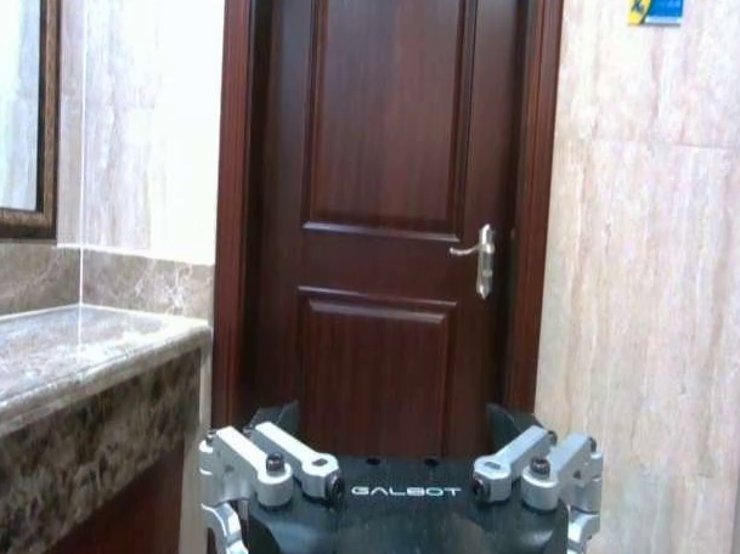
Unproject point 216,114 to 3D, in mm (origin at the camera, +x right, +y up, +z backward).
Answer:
(-393, 314, -1022)

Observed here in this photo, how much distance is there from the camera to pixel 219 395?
101.2 centimetres

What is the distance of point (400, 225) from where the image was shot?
3.561 feet

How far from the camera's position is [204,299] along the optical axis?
39.92 inches

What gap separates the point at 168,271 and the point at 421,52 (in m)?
0.798

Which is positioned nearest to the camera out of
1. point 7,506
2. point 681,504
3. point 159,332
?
point 7,506

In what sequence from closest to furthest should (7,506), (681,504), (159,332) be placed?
(7,506) → (159,332) → (681,504)

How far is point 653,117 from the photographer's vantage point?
3.070 ft

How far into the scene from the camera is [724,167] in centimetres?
92.3

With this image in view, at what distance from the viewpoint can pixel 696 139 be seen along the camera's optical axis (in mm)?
928

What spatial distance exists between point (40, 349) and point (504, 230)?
3.327ft

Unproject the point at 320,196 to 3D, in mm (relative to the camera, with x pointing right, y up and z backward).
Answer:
(-136, 169, -1099)

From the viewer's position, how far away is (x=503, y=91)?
3.453 ft

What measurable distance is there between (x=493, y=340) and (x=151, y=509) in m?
0.913

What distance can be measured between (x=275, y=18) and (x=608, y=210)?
94.6cm

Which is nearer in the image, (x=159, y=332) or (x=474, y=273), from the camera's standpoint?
(x=159, y=332)

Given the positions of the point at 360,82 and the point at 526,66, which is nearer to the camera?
the point at 526,66

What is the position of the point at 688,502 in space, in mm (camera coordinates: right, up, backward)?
(777, -412, -942)

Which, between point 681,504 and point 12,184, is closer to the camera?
point 681,504

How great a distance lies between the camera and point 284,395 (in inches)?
44.03

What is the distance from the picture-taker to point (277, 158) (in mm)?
1103

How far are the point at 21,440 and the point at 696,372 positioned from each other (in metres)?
1.332

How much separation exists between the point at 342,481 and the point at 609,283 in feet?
3.325
